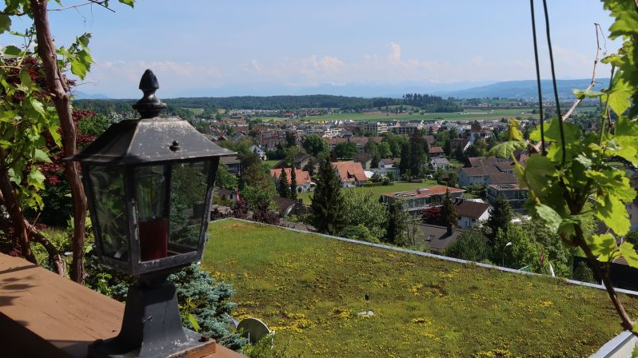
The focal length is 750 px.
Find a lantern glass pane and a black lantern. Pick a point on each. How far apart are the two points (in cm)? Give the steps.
Lantern glass pane: at (152, 211), depth ~ 109.6 cm
Black lantern: at (151, 228), depth ~ 109.5 cm
Offset in the image plane ~ 2.4 cm
Depth offset = 109.6 - 109.5 = 0.1 cm
Total distance = sqrt(offset in the image plane**2 + depth offset**2) = sqrt(2.4**2 + 0.1**2) = 2.4 cm
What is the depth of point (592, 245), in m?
1.05
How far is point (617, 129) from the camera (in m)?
1.05
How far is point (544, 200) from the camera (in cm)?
104.7
